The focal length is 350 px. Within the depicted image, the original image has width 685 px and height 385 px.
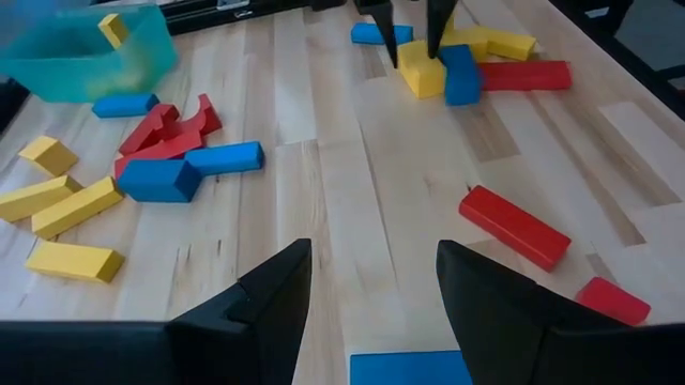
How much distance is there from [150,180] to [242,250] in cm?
11.0

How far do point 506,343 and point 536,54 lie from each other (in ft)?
1.336

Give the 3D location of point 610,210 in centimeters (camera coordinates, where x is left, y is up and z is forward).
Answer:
(-20.0, -1.1, 25.9)

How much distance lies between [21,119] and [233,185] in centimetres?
36.0

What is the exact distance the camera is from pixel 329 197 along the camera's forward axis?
0.306 meters

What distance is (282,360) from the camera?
0.072m

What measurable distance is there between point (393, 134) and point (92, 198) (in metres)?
0.293

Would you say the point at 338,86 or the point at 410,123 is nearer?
the point at 410,123

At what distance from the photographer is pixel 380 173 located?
1.028 feet

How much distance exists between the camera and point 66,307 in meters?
0.276

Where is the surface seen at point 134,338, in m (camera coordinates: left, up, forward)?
(0.021, -0.014, 0.035)

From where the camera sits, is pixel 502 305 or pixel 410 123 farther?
pixel 410 123

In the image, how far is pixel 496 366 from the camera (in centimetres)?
7.3

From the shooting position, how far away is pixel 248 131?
1.232 feet

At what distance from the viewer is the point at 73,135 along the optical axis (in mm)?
419

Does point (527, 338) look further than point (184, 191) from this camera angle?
No

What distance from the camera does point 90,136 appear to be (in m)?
0.412

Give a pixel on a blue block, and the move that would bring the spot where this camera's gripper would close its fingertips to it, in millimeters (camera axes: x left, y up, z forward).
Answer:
(409, 367), offset (-27, -82, 94)
